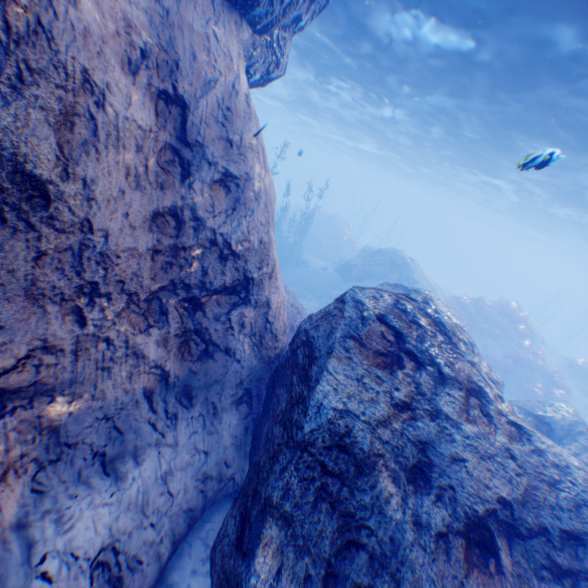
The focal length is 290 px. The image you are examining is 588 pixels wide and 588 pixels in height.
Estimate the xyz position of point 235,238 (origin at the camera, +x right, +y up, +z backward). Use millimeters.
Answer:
(-991, 944, -4992)

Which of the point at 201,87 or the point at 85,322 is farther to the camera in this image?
the point at 201,87

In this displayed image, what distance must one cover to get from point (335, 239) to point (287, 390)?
3109cm

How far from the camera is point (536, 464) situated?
4.71m

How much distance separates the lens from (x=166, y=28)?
393 centimetres

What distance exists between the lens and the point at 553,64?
29.6ft

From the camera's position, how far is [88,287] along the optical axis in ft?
11.3

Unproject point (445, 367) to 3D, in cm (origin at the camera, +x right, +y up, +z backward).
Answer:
(249, -121, -485)

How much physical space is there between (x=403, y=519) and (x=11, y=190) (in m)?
5.26

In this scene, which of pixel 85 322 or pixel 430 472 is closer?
pixel 85 322

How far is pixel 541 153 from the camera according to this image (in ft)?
16.4

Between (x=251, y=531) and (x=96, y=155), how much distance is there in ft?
14.6

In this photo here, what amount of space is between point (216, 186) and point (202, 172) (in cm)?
29

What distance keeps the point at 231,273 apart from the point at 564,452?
6.56m

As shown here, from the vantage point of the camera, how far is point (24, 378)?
3.02 meters

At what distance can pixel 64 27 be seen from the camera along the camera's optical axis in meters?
2.71

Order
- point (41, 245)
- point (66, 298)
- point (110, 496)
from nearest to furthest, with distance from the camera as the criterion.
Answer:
point (41, 245) < point (66, 298) < point (110, 496)

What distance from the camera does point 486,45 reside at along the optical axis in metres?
9.46

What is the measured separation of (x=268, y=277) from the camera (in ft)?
18.7

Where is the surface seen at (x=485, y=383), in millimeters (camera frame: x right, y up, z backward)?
(3472, -1623, -5328)

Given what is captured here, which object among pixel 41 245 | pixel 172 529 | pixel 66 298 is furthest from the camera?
pixel 172 529

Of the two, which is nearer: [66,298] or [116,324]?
[66,298]

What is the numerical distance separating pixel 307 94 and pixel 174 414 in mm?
25923
